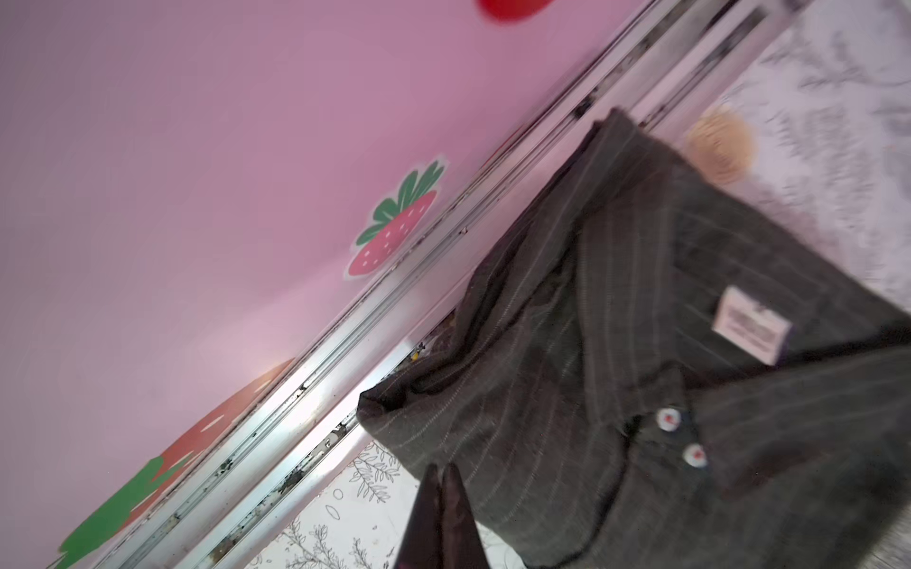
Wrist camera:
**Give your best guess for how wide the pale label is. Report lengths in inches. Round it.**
1 inch.

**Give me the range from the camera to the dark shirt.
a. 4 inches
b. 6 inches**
b. 6 inches

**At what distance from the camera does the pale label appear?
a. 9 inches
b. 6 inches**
b. 6 inches

